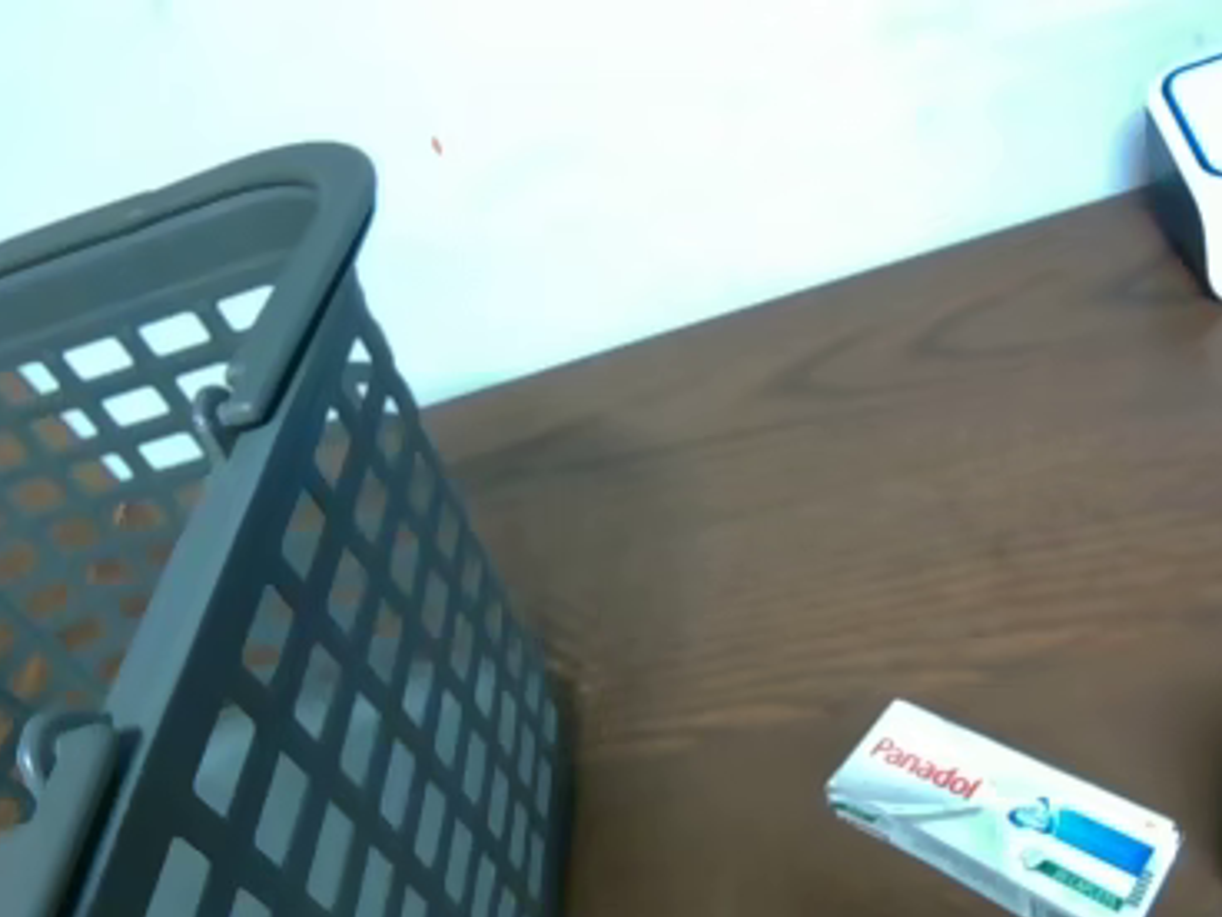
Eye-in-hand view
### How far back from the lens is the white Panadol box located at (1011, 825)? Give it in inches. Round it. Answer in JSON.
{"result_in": 15}

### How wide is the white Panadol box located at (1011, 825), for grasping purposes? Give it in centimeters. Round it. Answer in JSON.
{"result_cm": 5}

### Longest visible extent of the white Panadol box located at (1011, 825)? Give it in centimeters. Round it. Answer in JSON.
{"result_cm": 12}

